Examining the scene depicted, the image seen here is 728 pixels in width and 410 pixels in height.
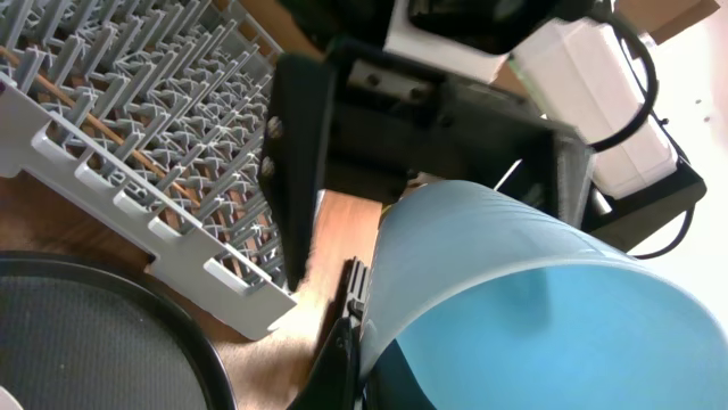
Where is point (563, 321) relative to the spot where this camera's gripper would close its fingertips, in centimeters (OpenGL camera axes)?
(5.8, 0.1, -1.0)

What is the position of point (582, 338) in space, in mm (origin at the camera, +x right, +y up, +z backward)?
(60, -37, -101)

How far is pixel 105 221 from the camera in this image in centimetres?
37.7

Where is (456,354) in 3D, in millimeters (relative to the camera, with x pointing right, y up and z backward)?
(29, -47, -115)

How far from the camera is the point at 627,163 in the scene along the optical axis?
0.938ft

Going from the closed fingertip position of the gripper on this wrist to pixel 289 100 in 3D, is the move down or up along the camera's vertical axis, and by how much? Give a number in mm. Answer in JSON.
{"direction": "up", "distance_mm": 69}

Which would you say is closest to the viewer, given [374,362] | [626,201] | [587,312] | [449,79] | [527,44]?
[374,362]

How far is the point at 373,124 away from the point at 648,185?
0.26 metres

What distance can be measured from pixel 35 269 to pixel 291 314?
1.002ft

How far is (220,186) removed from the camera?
1.718 feet

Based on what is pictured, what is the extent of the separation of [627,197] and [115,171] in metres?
0.46

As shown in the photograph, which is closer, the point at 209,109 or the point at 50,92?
the point at 50,92

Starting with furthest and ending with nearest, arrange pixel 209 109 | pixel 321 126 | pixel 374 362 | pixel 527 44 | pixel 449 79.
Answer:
pixel 209 109 → pixel 527 44 → pixel 449 79 → pixel 321 126 → pixel 374 362

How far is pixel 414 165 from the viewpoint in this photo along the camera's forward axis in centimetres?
18.2

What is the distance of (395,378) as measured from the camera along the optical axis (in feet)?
0.21

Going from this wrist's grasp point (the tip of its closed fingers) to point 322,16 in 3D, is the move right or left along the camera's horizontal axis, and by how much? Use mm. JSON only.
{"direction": "left", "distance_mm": 21}

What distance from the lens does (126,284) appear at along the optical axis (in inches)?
14.80

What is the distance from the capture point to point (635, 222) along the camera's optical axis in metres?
0.30

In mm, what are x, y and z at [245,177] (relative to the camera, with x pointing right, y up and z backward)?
(-193, 46, -595)

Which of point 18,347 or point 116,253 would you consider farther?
point 116,253

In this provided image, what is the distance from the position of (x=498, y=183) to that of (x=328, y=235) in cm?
54.5

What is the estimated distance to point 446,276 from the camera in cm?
6.7

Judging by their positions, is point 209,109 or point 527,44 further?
point 209,109

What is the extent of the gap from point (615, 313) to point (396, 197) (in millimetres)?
111

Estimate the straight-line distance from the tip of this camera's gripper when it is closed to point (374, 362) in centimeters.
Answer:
2.7

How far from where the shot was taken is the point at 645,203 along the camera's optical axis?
293 millimetres

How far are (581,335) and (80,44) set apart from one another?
0.53 metres
